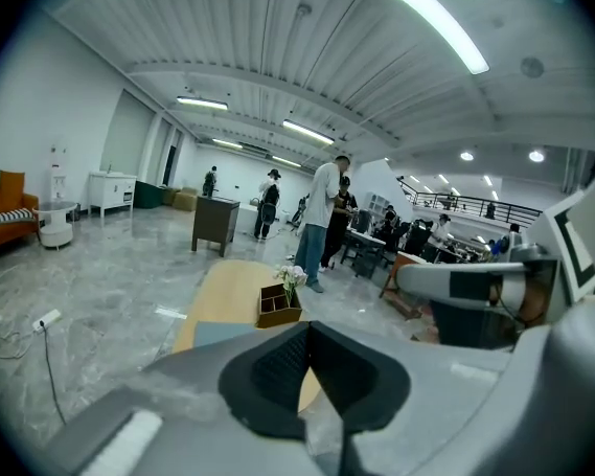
From the viewpoint of this photo, the spot at (285, 198) is 5.45 metres away.
In this image, the depth of the spot at (376, 325) is roughly 1.45 metres.
Comparing the spot at (235, 139) with the spot at (368, 216), the nearer to the camera is the spot at (368, 216).
By my estimate, the spot at (228, 164) is 5.02 metres from the camera.
The camera is separated from the spot at (229, 142) by 4.69 metres.
